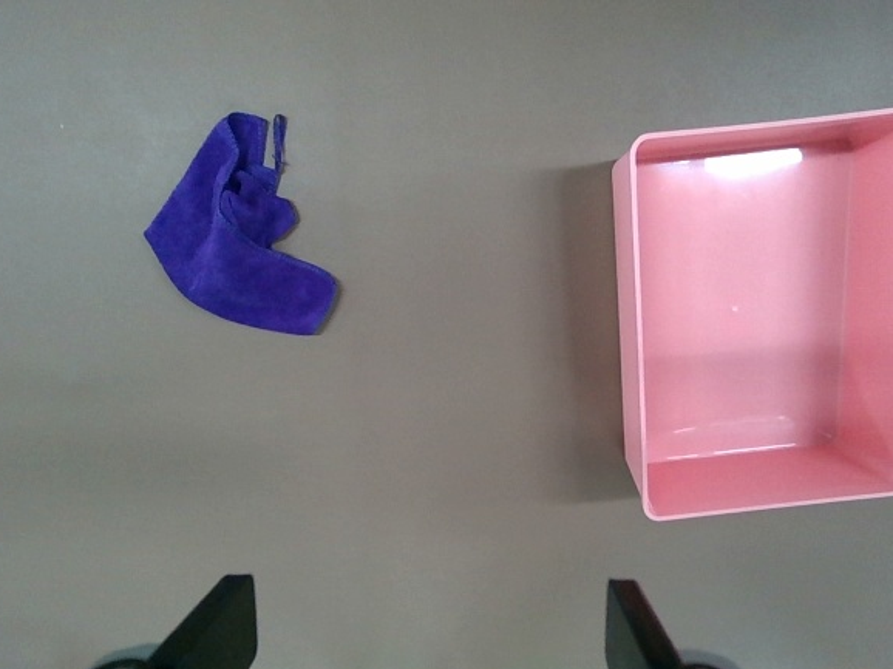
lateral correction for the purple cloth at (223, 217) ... left
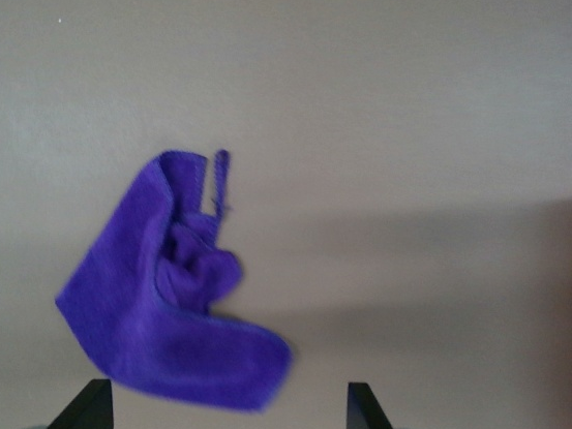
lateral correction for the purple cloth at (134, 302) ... left
